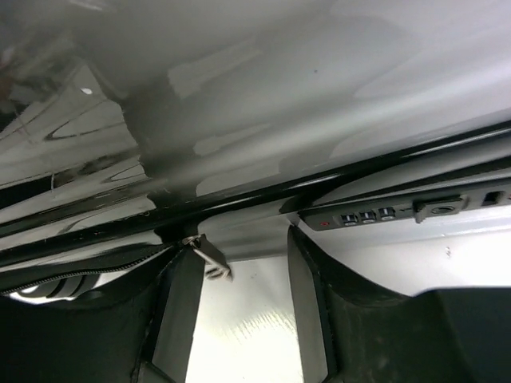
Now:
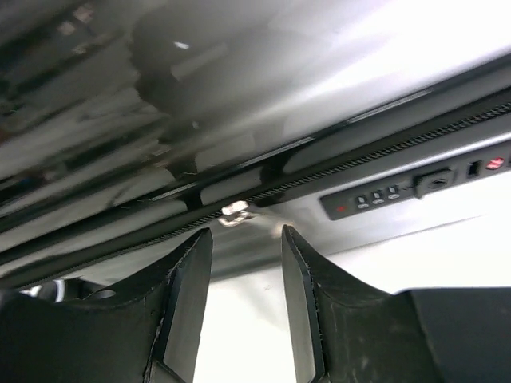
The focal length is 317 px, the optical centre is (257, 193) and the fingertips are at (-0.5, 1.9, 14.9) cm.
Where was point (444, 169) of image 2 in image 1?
[452, 197]
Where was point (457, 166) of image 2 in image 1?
[470, 195]
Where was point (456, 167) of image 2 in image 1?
[468, 196]
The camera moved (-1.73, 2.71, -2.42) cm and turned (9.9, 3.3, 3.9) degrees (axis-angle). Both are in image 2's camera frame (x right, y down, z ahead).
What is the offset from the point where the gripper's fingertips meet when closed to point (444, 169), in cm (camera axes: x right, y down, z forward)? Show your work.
Same point in image 1: (452, 197)
Lens distortion: small
Without the rotation = (452, 197) rotated by (-9.9, -3.3, -3.9) degrees = (432, 239)
Shift in y = 239 - 169 = 70 px
Pixels from centre = 239 - 193 = 46 px
Depth = (focal length * move down - pixels from centre * move ahead) / shift = (317 * 2.71 - 46 * (-2.42)) / 70 = (859.07 - (-111.32)) / 70 = 970.39 / 70 = 13.9 cm
Right of the camera = (x - centre x) * depth / focal length = (444 - 257) * 13.9 / 317 = 8.2 cm
Down from the camera = (y - centre y) * depth / focal length = (169 - 193) * 13.9 / 317 = -1.1 cm
Offset = (right, down, depth) - fingertips = (8.2, -1.1, 13.9) - (-0.5, 1.9, 14.9) = (8.7, -3.0, -1.0) cm
If I closed now, would that point be between the fingertips? no
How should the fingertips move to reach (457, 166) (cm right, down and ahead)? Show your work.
Same point in image 1: (470, 195)
Lens distortion: small
Without the rotation = (470, 195) rotated by (-9.9, -3.3, -3.9) degrees = (448, 236)
Shift in y = 236 - 166 = 70 px
Pixels from centre = 236 - 193 = 43 px
Depth = (focal length * move down - pixels from centre * move ahead) / shift = (317 * 2.71 - 43 * (-2.42)) / 70 = (859.07 - (-104.06)) / 70 = 963.13 / 70 = 13.8 cm
Right of the camera ≈ 8.9 cm
Down from the camera ≈ -1.2 cm
Offset = (right, down, depth) - fingertips = (8.9, -1.2, 13.8) - (-0.5, 1.9, 14.9) = (9.4, -3.1, -1.1) cm
If I closed now, would that point be between the fingertips? no
